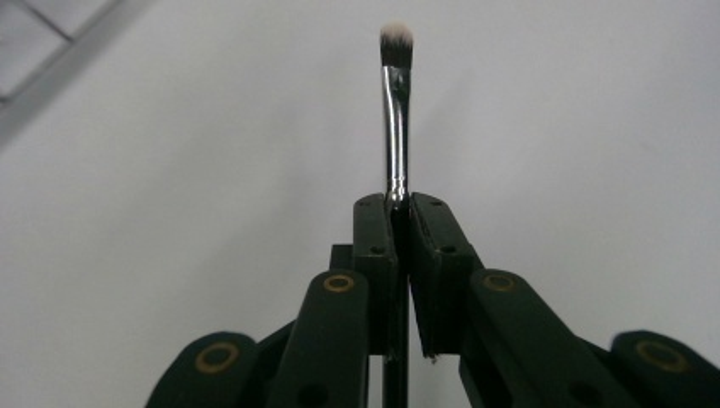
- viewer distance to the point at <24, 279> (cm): 15.3
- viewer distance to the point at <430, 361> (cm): 12.9
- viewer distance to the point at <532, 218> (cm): 15.2
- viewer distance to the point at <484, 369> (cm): 6.7
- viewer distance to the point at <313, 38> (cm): 17.7
